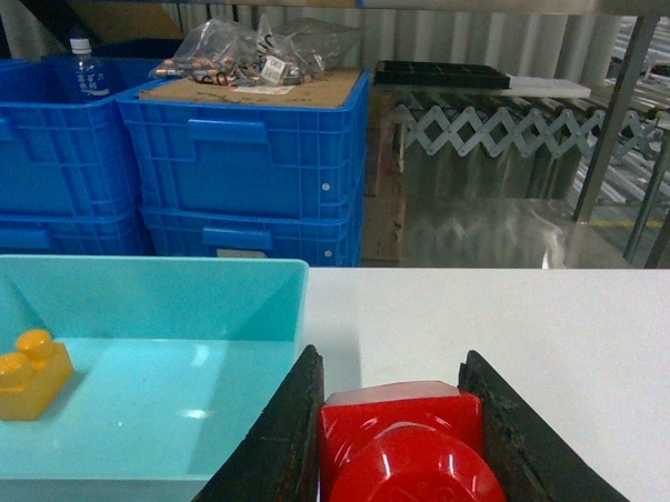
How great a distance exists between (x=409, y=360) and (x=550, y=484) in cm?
41.6

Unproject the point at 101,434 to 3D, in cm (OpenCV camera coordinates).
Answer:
(-19.6, 15.5, 37.4)

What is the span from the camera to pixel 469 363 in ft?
0.311

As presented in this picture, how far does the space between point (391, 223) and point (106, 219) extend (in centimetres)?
65.0

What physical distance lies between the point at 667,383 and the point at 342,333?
1.125ft

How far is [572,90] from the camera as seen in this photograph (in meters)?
1.626

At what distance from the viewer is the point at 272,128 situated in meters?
0.590

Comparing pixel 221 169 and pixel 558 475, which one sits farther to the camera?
pixel 221 169

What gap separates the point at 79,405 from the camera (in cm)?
40.1

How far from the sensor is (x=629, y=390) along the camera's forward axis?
439mm

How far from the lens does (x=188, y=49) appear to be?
2.567 feet

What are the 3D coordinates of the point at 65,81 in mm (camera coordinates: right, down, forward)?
(-556, -349, 944)

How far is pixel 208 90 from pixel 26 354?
48.7 centimetres

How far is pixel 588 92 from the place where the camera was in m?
1.626

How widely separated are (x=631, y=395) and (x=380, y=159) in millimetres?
733

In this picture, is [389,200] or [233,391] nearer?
[233,391]

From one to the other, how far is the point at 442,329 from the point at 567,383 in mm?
140

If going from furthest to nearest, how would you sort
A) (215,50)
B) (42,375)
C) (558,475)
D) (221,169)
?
(215,50), (221,169), (42,375), (558,475)

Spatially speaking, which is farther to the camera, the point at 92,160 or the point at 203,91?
the point at 203,91

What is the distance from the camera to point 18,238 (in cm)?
64.5

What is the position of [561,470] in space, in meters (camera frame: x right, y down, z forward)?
(0.033, 0.032, 0.063)

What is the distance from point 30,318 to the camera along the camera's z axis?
467mm

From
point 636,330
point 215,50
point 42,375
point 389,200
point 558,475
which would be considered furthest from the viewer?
point 389,200
